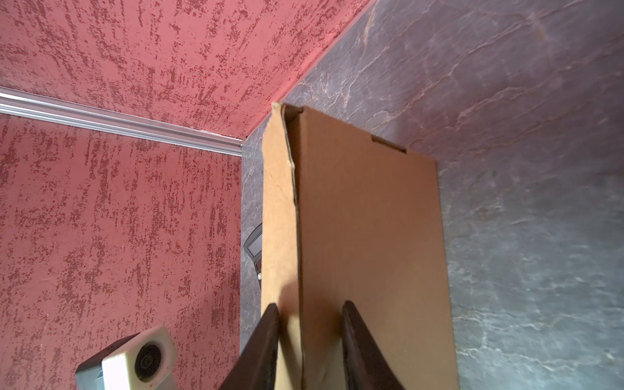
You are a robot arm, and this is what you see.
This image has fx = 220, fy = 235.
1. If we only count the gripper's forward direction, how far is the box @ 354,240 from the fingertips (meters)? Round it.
0.02 m
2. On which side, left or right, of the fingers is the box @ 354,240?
right
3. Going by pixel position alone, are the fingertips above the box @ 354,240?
no
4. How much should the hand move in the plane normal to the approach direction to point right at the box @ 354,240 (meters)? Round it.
right by 0.02 m and up by 0.02 m
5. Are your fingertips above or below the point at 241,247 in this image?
below
